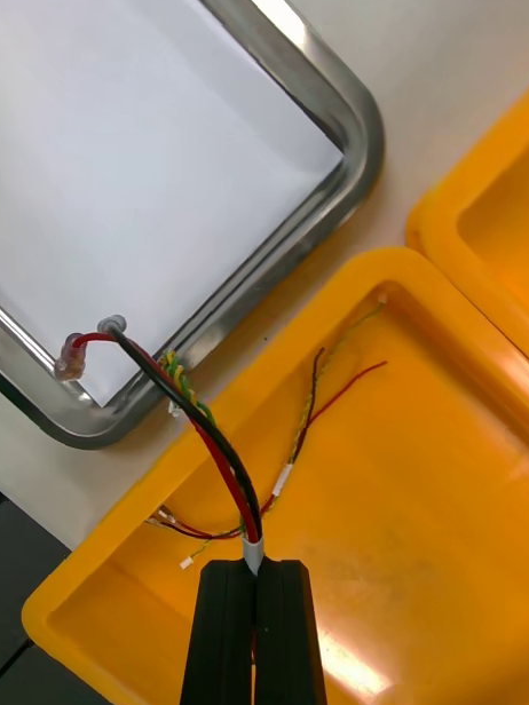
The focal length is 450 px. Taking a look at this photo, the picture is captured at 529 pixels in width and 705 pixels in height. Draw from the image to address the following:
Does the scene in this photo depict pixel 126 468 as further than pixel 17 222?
Yes

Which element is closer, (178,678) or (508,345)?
(508,345)

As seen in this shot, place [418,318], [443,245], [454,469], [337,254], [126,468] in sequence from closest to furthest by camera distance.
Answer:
[443,245]
[418,318]
[337,254]
[454,469]
[126,468]

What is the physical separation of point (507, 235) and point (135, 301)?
21.8cm

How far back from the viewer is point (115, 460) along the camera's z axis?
0.308 metres

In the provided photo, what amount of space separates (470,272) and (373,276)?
0.134 feet

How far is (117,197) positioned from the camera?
0.262 metres

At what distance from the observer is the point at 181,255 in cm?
26.7

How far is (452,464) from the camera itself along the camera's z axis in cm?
28.4

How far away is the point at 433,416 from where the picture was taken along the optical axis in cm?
27.8

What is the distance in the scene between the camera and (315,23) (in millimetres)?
236

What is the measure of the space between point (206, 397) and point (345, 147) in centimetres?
16.7

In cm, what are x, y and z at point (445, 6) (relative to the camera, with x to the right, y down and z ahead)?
(9.2, -17.6, 23.0)

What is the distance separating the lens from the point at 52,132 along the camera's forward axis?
0.256 metres

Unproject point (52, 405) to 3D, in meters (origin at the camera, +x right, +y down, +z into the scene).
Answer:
(-0.131, 0.033, 0.275)

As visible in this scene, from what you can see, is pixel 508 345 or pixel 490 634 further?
pixel 490 634

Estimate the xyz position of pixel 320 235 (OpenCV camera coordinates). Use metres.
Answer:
(0.028, -0.059, 0.229)

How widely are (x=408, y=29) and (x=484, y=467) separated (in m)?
0.253

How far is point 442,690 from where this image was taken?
32.6 centimetres

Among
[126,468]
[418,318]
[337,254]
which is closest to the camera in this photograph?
[418,318]

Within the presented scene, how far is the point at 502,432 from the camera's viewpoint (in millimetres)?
277

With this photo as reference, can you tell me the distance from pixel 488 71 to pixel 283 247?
0.140 m

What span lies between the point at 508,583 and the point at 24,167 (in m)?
0.404
